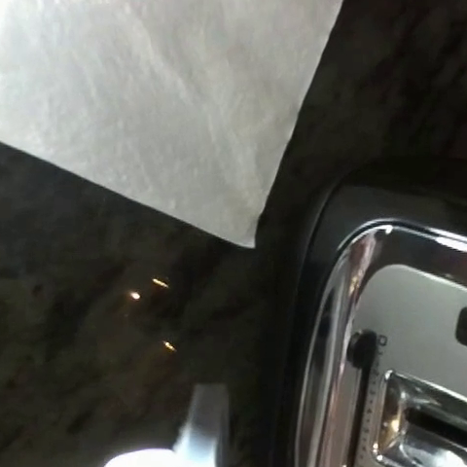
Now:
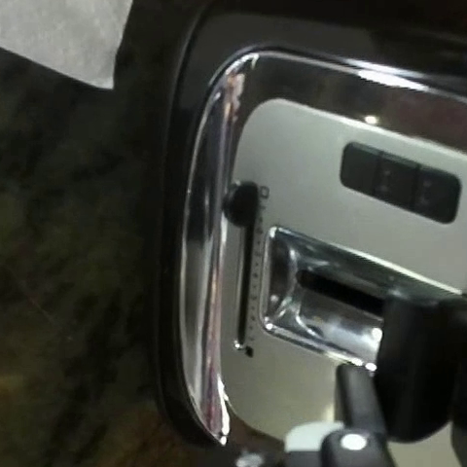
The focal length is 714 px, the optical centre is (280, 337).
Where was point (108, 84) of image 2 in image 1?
[251, 244]
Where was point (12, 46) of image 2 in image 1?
[181, 215]
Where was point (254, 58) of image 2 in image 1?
[380, 230]
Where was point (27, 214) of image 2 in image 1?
[172, 349]
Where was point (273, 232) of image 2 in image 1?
[389, 374]
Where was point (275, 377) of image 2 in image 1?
out of view
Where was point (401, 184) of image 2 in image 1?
out of view
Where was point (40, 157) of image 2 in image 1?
[188, 301]
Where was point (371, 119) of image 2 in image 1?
out of view
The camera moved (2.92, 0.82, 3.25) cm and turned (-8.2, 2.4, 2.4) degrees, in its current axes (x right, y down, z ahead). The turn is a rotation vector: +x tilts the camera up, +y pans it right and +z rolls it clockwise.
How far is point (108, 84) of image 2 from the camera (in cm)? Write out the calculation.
Same point in image 1: (251, 244)
Lens distortion: small
With the camera's turn undone = (251, 244) rotated by (8.2, -2.4, -2.4) degrees = (213, 139)
Parallax in x = 213 - 108 = 105 px
Pixels from centre = 213 - 280 = -67 px
Depth = (focal length * move right - pixels from centre * move ahead) / parallax = (714 * 2.92 - (-67) * 3.25) / 105 = (2084.88 - (-217.75)) / 105 = 2302.63 / 105 = 21.9 cm
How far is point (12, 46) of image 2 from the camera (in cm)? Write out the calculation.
Same point in image 1: (181, 215)
Lens distortion: small
With the camera's turn undone = (181, 215) rotated by (8.2, -2.4, -2.4) degrees = (139, 110)
Parallax in x = 139 - 12 = 127 px
Pixels from centre = 139 - 280 = -141 px
Depth = (focal length * move right - pixels from centre * move ahead) / parallax = (714 * 2.92 - (-141) * 3.25) / 127 = (2084.88 - (-458.25)) / 127 = 2543.13 / 127 = 20.0 cm
